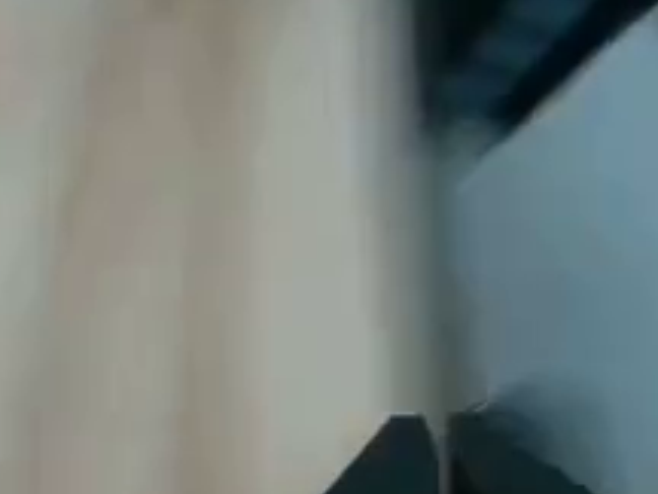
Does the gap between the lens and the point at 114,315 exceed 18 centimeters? yes
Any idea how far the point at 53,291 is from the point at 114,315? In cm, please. 1.9 centimeters
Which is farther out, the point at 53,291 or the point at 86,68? The point at 86,68 is the farther one.
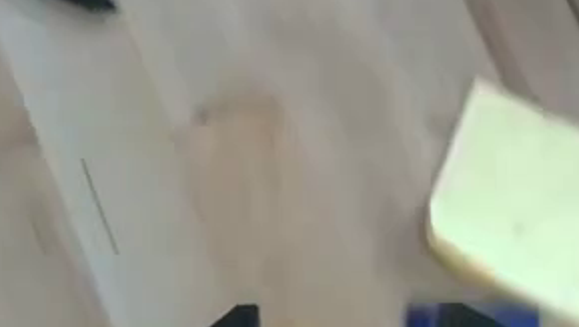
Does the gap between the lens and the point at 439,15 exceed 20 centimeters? yes
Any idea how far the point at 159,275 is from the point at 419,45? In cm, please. 13.7 centimeters
